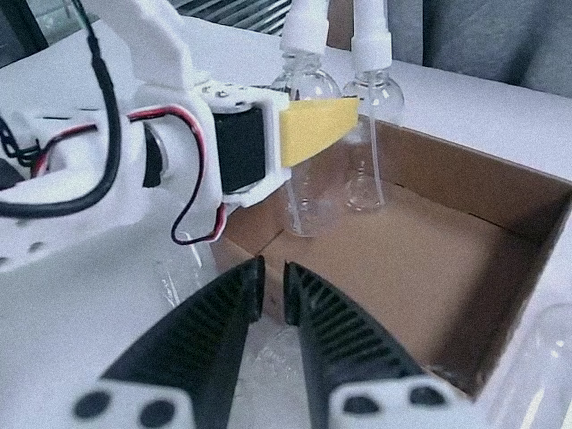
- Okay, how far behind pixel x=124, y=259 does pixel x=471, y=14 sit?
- approx. 14.0 cm
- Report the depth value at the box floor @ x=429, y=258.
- approx. 28.6 cm
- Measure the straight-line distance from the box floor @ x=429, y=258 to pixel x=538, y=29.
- approx. 29.3 cm
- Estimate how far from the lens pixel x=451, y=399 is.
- approx. 7.5 cm
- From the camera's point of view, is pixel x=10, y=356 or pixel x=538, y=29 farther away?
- pixel x=538, y=29
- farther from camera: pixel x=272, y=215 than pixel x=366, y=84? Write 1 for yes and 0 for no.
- 1
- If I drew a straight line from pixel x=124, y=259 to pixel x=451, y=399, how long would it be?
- approx. 28.2 cm
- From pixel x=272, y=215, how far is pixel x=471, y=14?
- approx. 34.3 cm
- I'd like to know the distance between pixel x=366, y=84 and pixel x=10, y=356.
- approx. 28.3 cm
